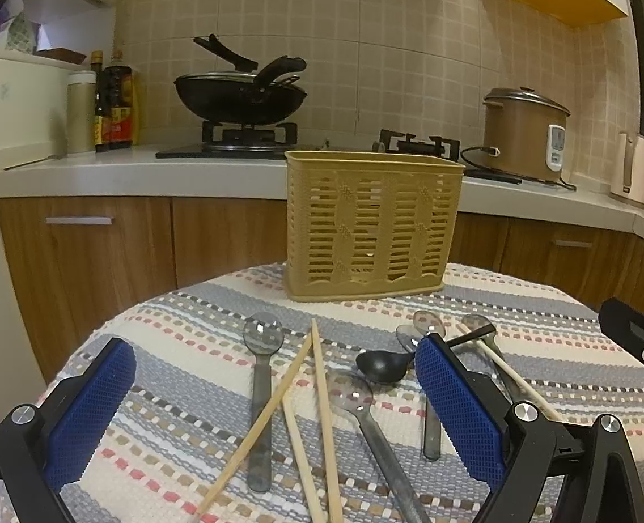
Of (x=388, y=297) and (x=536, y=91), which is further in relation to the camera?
(x=536, y=91)

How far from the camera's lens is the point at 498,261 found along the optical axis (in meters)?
0.61

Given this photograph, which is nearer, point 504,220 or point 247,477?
point 247,477

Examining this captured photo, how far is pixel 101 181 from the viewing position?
0.46 m

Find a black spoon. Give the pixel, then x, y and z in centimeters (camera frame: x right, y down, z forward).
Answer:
(381, 367), at (4.5, 7.7, 24.5)

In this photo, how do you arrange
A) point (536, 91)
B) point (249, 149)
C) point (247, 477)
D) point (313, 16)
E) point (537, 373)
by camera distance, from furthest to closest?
point (536, 91) → point (313, 16) → point (249, 149) → point (537, 373) → point (247, 477)

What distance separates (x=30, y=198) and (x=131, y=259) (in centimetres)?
23.4

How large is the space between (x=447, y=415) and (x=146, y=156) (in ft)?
2.06

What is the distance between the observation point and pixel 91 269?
0.53 m

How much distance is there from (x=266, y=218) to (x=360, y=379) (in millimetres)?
335

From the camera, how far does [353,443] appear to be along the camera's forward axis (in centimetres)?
19.6

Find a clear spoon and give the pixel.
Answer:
[260, 395]

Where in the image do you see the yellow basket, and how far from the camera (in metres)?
(369, 224), 0.335 metres

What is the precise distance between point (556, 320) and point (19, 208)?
0.85m

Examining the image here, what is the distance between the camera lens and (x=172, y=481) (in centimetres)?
15.4

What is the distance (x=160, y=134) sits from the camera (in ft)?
3.19

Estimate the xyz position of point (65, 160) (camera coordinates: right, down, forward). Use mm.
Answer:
(-511, -202, 540)

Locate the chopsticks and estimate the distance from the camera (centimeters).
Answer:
(325,428), 20.4 centimeters

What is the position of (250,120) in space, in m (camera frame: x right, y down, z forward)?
(-0.148, -0.300, 0.688)

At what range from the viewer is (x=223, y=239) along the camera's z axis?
0.54 m

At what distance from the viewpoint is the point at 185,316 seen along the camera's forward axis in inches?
12.01
